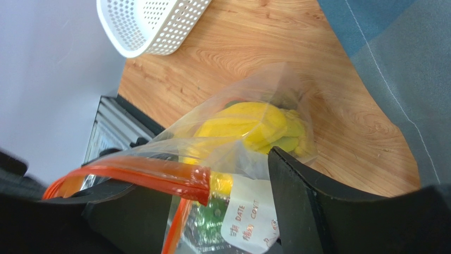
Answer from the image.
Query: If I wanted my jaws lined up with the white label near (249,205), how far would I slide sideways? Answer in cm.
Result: Right: 1.8 cm
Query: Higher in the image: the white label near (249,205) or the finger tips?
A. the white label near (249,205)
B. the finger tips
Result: B.
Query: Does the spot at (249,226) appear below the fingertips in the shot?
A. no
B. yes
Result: B.
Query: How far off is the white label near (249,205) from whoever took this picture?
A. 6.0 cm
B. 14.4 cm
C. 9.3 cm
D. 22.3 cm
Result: B.
